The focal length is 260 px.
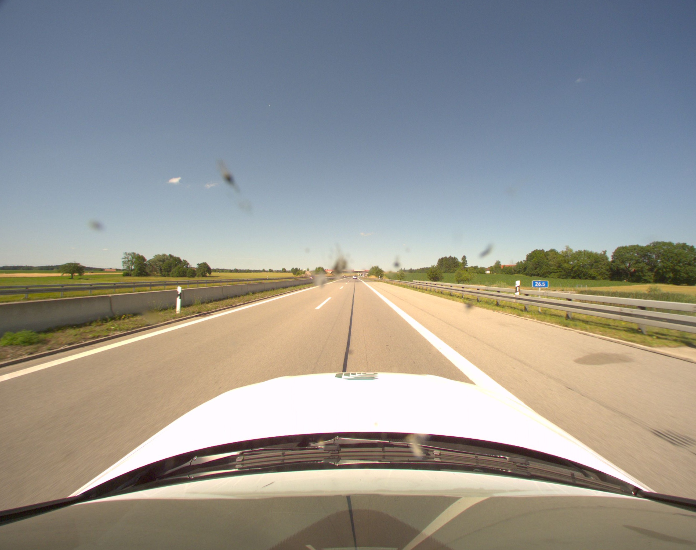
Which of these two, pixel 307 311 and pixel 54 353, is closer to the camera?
pixel 54 353

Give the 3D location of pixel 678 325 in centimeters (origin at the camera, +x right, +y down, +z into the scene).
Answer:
(631, 99, 505)

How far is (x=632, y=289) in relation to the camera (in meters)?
55.6

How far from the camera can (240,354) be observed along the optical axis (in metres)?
5.04

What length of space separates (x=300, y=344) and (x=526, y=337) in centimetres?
527

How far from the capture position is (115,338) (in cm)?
688

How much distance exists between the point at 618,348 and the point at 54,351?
11605 millimetres

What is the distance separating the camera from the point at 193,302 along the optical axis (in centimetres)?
1239

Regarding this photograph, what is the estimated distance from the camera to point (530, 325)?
24.5ft

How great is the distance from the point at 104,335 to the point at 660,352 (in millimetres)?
12286

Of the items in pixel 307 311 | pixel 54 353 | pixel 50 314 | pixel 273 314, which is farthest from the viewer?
pixel 307 311

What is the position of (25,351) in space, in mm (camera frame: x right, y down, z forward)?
(-6593, 1556, 5238)

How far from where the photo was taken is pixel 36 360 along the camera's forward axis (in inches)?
194

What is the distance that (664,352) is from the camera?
4770 mm

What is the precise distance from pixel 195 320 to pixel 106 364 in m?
4.51

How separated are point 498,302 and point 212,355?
11.7 metres

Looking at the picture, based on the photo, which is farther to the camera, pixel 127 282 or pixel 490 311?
pixel 127 282

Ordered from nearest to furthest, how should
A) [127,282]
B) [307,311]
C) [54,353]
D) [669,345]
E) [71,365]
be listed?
1. [71,365]
2. [669,345]
3. [54,353]
4. [307,311]
5. [127,282]

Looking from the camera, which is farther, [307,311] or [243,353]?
[307,311]

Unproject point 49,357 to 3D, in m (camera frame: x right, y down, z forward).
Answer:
(-6.16, 1.67, 5.28)

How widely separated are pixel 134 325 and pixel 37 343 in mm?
2232

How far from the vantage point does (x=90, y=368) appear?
4418mm

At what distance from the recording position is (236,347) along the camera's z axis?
554 cm
